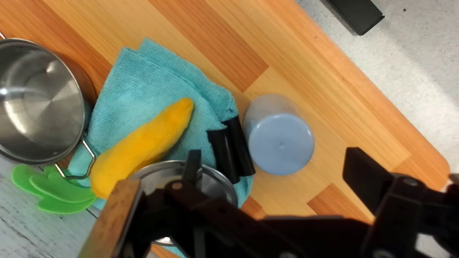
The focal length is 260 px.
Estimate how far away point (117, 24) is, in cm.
21.5
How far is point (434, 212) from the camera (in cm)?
10.2
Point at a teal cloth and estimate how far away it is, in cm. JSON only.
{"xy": [152, 79], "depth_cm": 21.0}
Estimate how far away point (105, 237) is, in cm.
8.1
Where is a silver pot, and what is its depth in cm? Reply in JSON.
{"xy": [45, 109], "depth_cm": 22.8}
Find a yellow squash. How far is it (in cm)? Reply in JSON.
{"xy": [141, 149], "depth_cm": 18.5}
